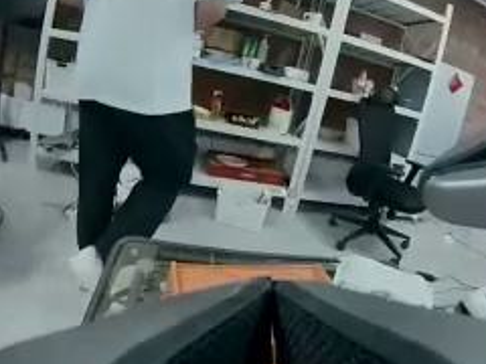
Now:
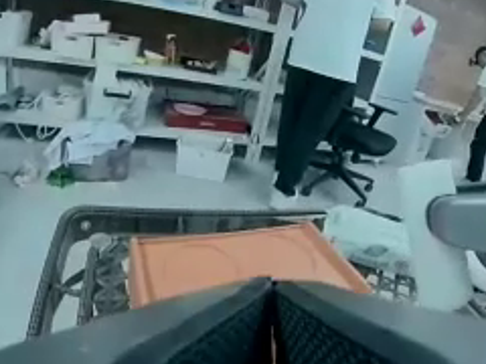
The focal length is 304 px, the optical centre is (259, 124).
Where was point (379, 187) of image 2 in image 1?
[416, 244]
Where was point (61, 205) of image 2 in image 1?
hidden
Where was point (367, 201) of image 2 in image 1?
[402, 258]
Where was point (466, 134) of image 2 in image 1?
out of view
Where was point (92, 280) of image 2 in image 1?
[135, 294]
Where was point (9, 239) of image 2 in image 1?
[55, 266]
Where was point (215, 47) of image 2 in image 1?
[258, 104]
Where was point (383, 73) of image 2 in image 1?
[421, 130]
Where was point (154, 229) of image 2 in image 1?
[191, 259]
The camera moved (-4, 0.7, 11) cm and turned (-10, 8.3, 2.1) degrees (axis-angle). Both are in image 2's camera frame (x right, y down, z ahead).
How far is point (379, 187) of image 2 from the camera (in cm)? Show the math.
In image 1: (416, 244)
Lens distortion: too large to triangulate
Depth ≈ 238.4 cm
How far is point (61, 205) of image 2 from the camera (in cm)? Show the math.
In image 1: hidden, so can't triangulate
Depth ≈ 131.8 cm
